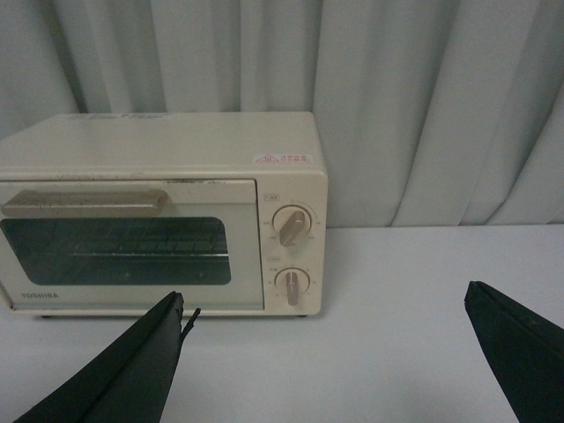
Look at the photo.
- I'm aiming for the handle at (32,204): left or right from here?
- Left.
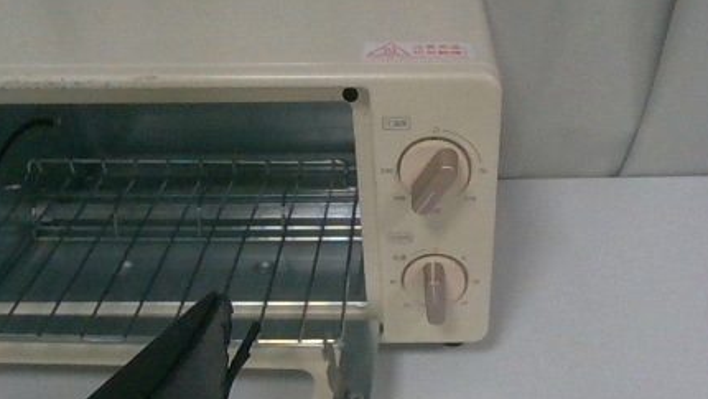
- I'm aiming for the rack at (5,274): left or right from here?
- Left.
